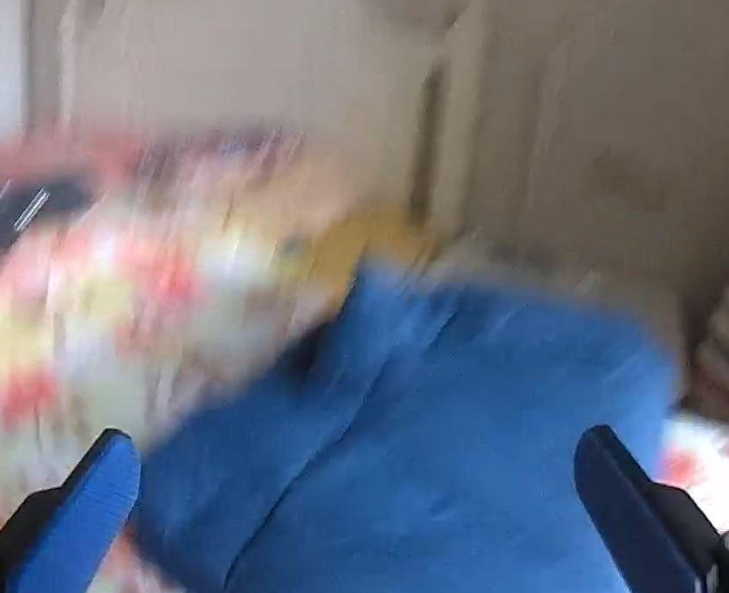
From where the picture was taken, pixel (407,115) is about 1163 mm away.
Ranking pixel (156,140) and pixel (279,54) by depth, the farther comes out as pixel (156,140).
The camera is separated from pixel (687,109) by 896 mm.
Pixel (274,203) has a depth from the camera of 1088 mm.
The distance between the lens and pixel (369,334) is 360 mm.
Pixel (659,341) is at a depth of 853 mm.
